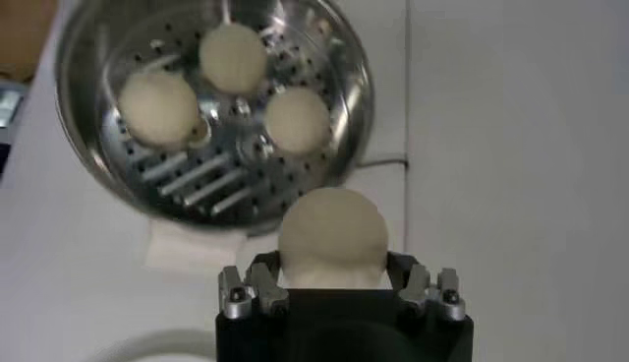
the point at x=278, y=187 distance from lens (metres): 0.374
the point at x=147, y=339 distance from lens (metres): 0.431
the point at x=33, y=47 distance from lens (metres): 1.173
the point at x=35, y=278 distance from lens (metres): 0.416
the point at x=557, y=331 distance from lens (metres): 0.297
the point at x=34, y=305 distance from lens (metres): 0.410
